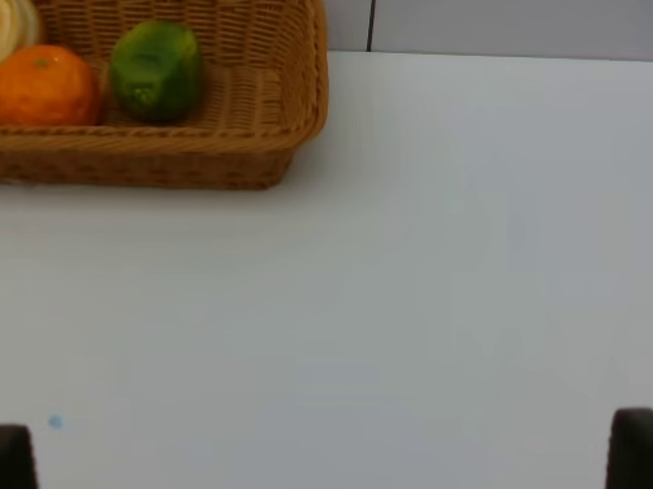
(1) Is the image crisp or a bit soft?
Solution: A bit soft
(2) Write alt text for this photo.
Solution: A wicker basket holding an orange fruit and a green one sits on a mostly bare white surface.
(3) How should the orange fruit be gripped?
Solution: Gently, around its sides
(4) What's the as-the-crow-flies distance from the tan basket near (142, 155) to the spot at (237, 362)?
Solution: 14.5 centimeters
